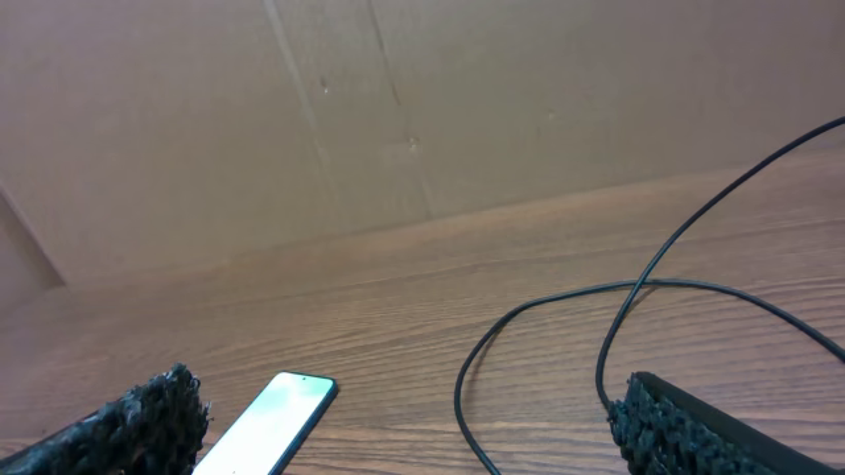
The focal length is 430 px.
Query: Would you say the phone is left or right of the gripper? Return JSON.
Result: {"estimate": "left"}
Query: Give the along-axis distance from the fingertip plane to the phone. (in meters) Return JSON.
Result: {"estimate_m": 0.160}
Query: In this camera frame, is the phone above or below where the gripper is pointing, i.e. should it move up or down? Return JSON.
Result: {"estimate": "down"}
